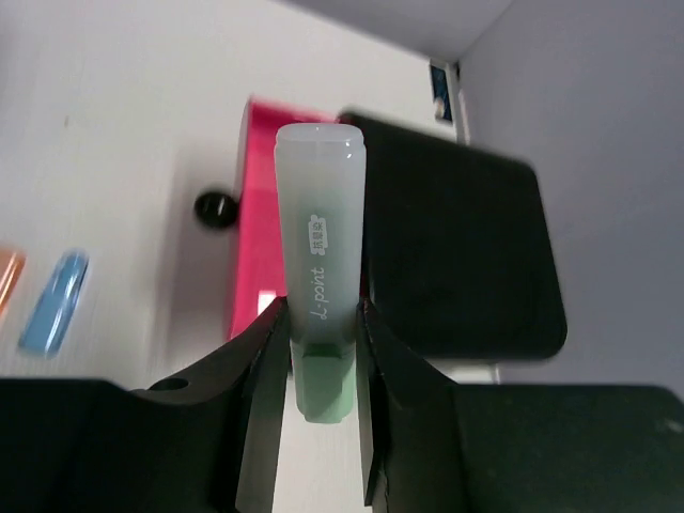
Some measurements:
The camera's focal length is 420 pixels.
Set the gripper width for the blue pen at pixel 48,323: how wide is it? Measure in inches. 1.0 in.
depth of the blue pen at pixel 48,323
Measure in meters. 0.327 m.
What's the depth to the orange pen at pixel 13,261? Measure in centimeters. 33.0 cm.
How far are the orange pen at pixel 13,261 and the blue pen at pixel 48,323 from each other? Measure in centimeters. 5.8 cm.
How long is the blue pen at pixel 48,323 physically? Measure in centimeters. 8.6 cm.
